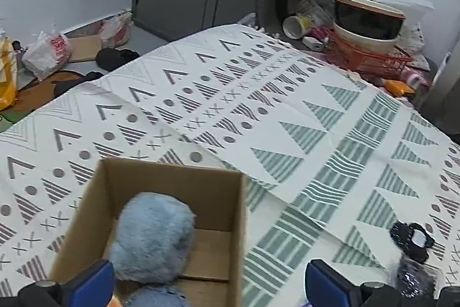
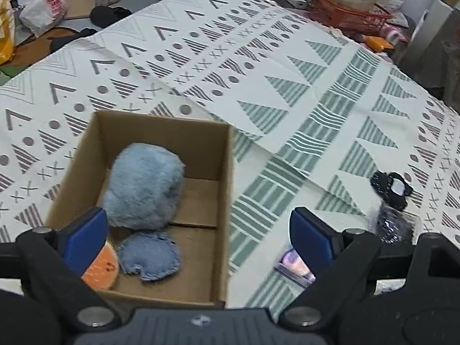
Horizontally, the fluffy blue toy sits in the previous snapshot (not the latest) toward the left.
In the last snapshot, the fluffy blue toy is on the left.
